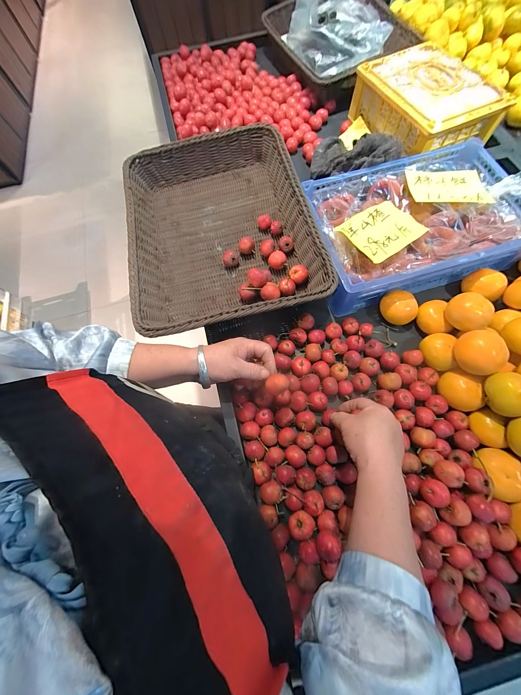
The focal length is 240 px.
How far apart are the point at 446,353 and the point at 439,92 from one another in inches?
28.10

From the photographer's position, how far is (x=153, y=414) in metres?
0.237

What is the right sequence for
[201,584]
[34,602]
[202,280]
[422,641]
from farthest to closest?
1. [202,280]
2. [422,641]
3. [201,584]
4. [34,602]

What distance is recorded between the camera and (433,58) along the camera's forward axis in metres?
0.699

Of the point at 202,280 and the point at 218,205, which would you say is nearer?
the point at 202,280

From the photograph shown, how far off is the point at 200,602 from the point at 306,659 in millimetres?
114

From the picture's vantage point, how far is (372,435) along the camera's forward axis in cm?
29.7

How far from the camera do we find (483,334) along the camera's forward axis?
0.396 meters

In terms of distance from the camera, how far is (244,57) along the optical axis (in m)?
1.030

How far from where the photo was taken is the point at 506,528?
351mm

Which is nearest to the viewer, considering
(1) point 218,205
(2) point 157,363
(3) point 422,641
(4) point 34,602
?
(4) point 34,602

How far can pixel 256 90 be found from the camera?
876mm

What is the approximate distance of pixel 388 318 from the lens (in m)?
0.487

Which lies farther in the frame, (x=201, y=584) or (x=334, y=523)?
(x=334, y=523)

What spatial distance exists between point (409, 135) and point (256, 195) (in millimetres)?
446

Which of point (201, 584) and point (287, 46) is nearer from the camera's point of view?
point (201, 584)

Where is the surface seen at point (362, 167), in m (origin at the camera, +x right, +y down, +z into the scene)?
(0.235, -0.413, 0.556)

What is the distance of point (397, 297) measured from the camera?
1.570 ft

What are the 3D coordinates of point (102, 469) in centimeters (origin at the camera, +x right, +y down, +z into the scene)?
(-11.1, 8.6, 17.1)

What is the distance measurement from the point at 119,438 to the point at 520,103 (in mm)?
1324

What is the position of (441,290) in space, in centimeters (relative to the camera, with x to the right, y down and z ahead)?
(40.3, -12.8, 53.9)

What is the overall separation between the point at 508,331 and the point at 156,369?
0.583m

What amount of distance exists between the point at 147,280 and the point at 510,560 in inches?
28.97
